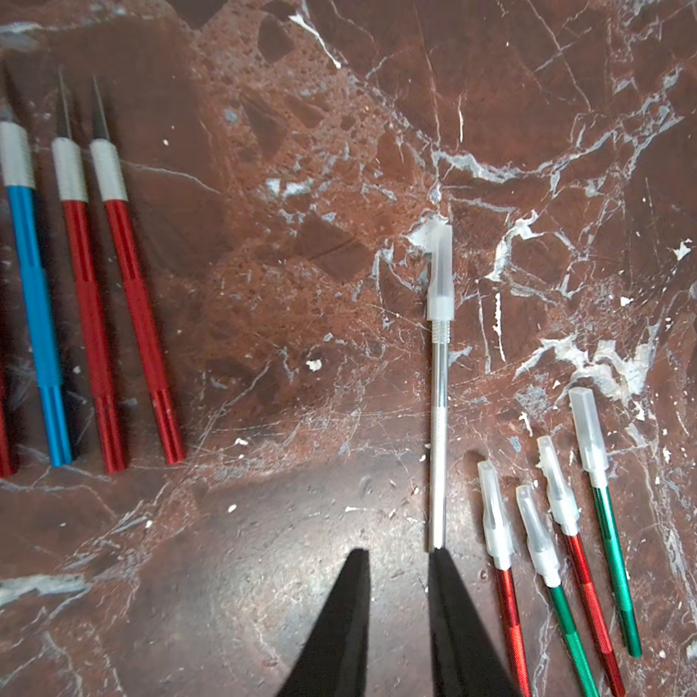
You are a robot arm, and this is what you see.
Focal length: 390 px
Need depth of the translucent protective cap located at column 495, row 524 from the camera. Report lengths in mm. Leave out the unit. 183
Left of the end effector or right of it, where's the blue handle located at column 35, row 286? left
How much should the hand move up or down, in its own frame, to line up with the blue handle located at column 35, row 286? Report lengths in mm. up by 43
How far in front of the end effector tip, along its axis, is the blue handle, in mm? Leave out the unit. 71
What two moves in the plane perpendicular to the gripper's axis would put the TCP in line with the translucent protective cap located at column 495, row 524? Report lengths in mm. right by 46, down by 64
